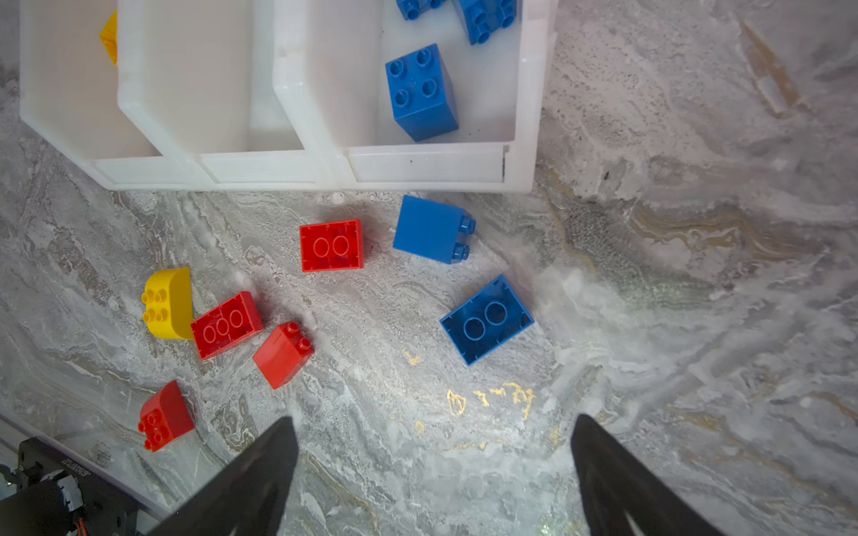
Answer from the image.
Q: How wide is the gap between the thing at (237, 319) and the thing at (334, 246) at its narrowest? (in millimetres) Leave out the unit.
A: 55
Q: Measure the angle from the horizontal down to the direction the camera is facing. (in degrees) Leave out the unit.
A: 72
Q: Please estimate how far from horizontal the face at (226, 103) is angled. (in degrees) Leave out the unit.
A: 83
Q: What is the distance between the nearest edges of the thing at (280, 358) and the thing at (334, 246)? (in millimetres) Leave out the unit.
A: 47
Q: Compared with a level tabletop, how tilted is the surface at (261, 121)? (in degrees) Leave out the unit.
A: 1
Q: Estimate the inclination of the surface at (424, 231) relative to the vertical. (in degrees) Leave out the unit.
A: 89
